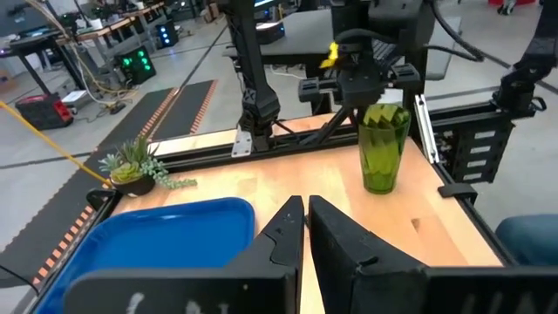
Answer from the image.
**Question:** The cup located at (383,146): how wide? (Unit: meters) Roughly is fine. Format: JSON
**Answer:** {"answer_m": 0.08}

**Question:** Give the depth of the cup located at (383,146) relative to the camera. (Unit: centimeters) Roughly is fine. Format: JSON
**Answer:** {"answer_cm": 48}

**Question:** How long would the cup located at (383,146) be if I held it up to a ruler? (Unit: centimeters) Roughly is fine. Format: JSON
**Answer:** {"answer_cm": 17}

